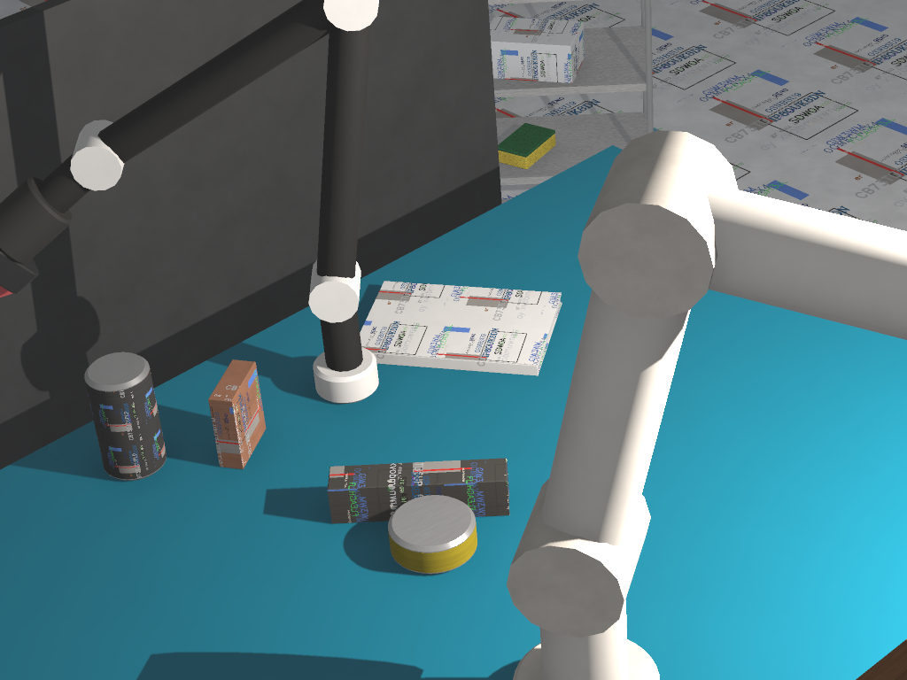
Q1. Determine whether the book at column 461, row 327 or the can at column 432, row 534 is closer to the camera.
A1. can

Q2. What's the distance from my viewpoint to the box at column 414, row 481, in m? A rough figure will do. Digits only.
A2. 2.0

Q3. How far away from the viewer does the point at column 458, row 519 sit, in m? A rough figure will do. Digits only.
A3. 2.0

